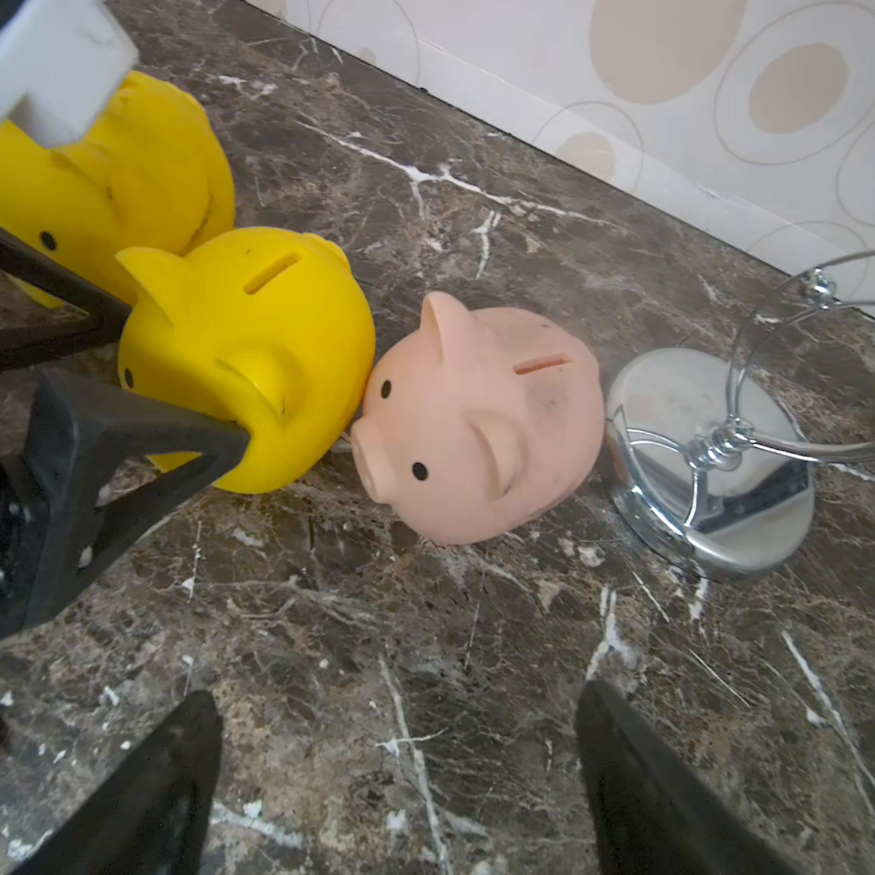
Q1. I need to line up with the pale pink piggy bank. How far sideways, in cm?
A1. right: 3.1

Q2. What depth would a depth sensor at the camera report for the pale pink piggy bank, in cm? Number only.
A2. 18.9

